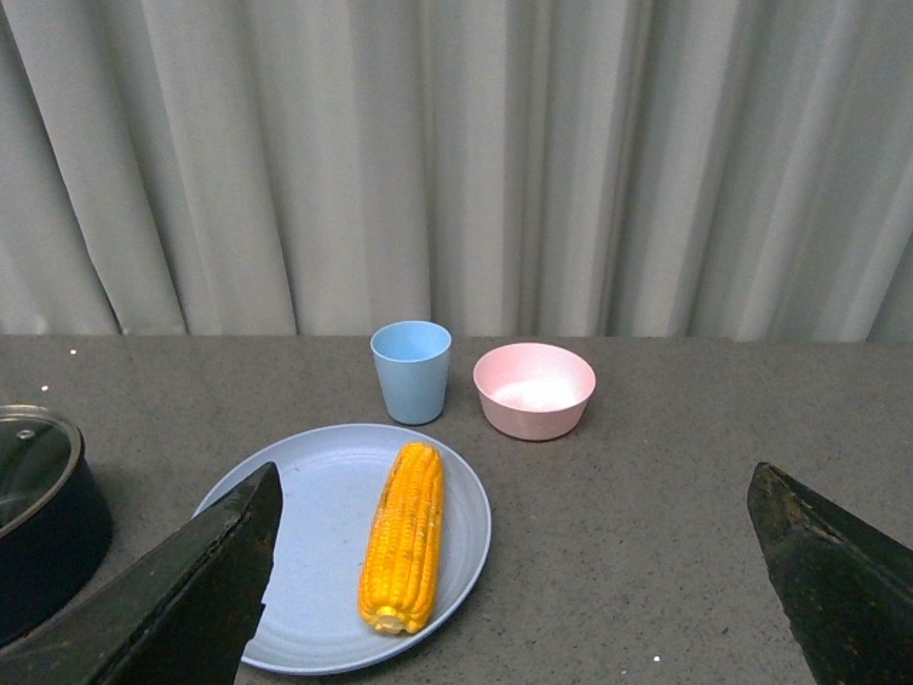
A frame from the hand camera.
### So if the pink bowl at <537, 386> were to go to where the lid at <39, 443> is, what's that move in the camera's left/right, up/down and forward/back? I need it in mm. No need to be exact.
421 to the left, 36 down, 157 back

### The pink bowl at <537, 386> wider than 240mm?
no

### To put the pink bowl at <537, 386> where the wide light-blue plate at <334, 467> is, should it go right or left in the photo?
left

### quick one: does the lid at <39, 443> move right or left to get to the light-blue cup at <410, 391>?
right

